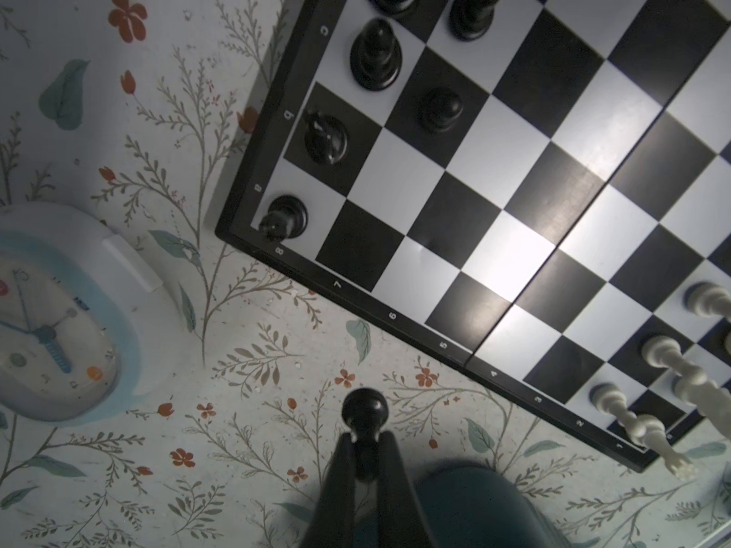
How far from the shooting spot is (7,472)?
216 millimetres

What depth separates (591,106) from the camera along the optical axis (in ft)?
0.41

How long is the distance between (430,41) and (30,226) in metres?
0.18

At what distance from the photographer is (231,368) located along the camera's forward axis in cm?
18.7

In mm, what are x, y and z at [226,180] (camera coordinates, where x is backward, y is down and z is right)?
(-152, -43, -69)

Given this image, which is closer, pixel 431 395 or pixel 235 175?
pixel 235 175

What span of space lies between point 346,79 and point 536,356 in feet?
0.52

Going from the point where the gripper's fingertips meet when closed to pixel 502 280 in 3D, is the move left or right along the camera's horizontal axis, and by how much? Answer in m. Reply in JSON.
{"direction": "right", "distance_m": 0.068}

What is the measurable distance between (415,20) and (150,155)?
0.13 metres

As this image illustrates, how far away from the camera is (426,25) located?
11.8cm

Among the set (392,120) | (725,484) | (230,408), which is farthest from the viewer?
(725,484)

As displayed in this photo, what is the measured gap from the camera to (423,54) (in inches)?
4.76

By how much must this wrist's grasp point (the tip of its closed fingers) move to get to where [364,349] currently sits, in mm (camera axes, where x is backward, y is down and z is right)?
(-89, -9, 0)

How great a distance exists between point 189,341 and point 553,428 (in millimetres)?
236

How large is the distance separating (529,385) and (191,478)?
0.23m

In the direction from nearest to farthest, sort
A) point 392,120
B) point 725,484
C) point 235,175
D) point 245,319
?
1. point 392,120
2. point 235,175
3. point 245,319
4. point 725,484

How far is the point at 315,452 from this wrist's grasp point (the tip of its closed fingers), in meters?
0.13

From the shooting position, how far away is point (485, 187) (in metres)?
0.14

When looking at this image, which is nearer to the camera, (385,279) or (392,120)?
(392,120)

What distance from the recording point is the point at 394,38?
4.37 inches

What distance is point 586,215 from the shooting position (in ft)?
0.46

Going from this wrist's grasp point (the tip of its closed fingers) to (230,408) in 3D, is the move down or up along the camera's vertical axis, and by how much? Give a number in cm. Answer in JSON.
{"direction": "down", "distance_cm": 3.0}

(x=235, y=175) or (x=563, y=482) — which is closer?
(x=235, y=175)

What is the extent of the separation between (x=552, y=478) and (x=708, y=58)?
23.3cm

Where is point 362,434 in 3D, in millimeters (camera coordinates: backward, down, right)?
(-95, 46, -1)

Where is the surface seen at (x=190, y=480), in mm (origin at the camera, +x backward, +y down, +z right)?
(-218, 137, -125)

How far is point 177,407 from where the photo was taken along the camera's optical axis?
0.646 ft
